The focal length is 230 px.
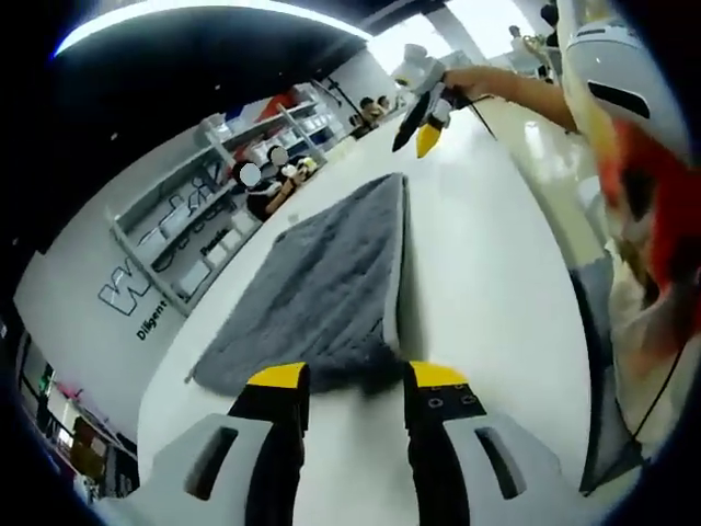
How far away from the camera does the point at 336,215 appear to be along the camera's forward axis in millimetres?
353

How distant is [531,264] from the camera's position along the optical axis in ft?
0.385

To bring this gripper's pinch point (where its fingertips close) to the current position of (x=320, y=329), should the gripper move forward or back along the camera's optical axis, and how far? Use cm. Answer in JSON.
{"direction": "forward", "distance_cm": 5.3}

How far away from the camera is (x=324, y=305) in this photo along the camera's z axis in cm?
20.8

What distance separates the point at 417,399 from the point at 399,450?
0.150 ft

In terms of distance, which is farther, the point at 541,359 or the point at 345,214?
the point at 345,214

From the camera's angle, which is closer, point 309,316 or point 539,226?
point 539,226

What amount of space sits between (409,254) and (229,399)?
0.252 m

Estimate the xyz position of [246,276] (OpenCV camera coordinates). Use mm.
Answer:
(-278, 34, 555)

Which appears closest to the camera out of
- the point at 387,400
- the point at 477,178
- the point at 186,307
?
the point at 387,400

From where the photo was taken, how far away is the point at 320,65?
3.938 m

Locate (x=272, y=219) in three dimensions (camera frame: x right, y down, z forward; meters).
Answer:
(-0.433, -0.229, 1.150)

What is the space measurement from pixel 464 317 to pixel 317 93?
574.5 centimetres

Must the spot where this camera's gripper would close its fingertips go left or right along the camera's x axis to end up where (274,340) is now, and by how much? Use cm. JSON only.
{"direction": "left", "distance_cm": 7.8}

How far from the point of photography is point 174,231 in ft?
6.264

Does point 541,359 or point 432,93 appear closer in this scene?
point 541,359

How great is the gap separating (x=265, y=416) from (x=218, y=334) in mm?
324

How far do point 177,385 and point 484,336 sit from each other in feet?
1.864

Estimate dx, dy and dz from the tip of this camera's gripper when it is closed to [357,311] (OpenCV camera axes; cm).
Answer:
(0.4, -1.6, 3.8)

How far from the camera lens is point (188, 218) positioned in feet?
6.171

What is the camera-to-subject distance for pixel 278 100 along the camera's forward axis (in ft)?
12.854

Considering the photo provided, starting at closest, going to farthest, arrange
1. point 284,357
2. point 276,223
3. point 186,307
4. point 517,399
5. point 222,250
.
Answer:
point 517,399
point 284,357
point 276,223
point 186,307
point 222,250

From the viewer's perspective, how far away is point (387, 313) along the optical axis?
13.2 cm

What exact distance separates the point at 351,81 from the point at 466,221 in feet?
21.043

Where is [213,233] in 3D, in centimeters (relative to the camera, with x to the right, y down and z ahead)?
(-179.4, -37.3, 253.8)

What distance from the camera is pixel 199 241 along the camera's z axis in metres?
2.385

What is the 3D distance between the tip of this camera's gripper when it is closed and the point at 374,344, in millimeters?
14
